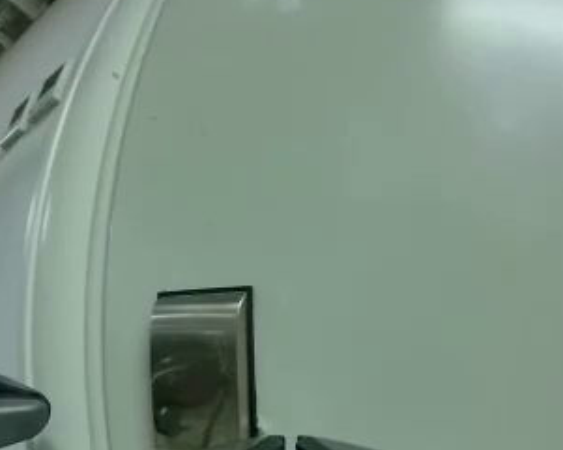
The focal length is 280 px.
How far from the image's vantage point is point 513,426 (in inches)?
3.58

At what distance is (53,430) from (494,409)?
1.090 feet

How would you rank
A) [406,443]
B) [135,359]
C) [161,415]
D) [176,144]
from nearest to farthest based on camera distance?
[406,443], [161,415], [135,359], [176,144]

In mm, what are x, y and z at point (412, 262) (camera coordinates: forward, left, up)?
(137, -67, -17)

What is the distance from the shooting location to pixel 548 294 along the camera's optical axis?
0.356 ft

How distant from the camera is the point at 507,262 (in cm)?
12.1

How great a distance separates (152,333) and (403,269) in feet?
0.510

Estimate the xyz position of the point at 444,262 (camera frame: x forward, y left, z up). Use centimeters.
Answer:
(13.2, -8.3, -1.5)

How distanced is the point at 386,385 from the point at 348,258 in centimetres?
7.0

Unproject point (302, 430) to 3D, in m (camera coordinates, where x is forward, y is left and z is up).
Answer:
(0.123, -0.011, -0.108)

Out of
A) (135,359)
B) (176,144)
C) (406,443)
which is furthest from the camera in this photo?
(176,144)

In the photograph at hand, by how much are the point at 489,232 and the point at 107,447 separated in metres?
0.304

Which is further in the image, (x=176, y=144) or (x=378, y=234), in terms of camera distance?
(x=176, y=144)

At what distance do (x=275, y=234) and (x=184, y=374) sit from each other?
0.325 feet

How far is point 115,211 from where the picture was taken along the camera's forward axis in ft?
0.721

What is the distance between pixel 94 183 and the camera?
0.244 m

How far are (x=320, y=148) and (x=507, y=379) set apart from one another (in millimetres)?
165

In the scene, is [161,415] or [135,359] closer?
[161,415]

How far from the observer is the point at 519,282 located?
0.116m

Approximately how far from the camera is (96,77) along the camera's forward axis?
0.293 metres

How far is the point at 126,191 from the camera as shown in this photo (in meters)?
0.222

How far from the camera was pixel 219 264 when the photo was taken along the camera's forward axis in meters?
0.171

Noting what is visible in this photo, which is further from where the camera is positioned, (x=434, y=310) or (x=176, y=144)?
(x=176, y=144)
